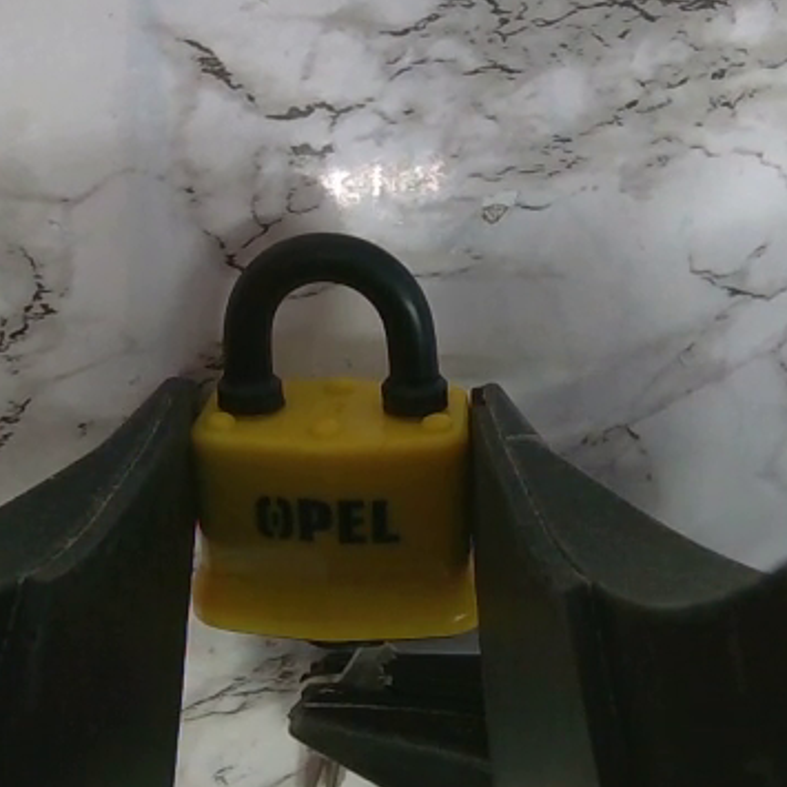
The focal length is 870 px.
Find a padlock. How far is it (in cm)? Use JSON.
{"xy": [333, 482], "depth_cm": 12.9}
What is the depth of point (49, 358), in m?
0.14
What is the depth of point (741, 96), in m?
0.17
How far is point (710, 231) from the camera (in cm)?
17.9
